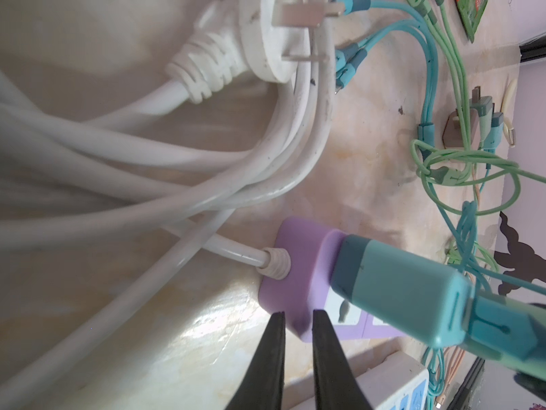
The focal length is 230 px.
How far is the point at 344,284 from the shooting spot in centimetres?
9.6

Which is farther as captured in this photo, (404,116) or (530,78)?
(530,78)

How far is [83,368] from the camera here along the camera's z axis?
85 mm

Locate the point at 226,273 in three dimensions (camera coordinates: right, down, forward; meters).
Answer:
(-0.021, 0.029, 0.109)

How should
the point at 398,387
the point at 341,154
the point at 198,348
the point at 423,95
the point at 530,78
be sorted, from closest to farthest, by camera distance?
the point at 198,348 < the point at 341,154 < the point at 398,387 < the point at 423,95 < the point at 530,78

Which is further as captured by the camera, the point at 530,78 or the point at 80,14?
the point at 530,78

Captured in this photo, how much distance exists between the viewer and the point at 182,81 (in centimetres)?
7.4

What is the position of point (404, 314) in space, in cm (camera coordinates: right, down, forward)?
(4.5, 3.5, 7.5)

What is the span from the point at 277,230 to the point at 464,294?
0.083 m

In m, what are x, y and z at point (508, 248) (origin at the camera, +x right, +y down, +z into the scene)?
(0.633, 0.111, 0.551)

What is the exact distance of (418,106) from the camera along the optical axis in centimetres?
19.8

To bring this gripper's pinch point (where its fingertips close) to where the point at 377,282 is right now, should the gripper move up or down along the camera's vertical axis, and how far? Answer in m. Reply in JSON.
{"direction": "up", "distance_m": 0.019}

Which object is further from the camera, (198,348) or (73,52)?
(198,348)

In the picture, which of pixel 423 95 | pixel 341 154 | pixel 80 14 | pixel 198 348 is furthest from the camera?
pixel 423 95

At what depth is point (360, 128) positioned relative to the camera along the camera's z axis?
5.95 inches

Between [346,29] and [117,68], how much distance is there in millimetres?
125

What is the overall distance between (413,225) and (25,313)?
262 millimetres

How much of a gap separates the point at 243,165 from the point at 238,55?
0.037 metres

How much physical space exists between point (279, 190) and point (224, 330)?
73 mm

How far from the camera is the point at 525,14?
42.4 cm

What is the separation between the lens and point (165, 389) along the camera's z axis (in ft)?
0.331

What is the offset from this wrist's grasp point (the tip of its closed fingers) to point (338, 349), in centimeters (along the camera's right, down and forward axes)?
(1.1, -0.5, -2.5)

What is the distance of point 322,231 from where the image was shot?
4.07 inches

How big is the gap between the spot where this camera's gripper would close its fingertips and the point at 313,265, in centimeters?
2.4

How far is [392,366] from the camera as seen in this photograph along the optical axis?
202 millimetres

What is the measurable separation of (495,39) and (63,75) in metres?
0.557

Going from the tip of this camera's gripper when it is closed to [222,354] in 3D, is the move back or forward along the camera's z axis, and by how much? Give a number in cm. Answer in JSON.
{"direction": "forward", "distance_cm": 1.8}
